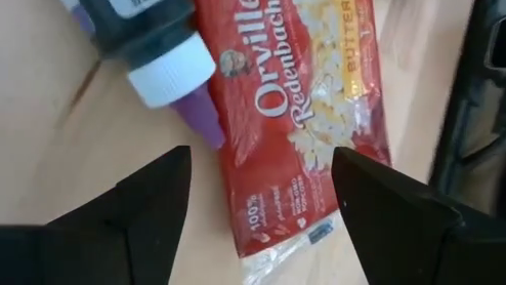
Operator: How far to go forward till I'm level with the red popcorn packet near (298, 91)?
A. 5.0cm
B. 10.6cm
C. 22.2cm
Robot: A
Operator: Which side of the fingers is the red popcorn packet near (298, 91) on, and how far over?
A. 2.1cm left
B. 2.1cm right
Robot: B
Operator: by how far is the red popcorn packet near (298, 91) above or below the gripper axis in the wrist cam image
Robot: 0.8cm up
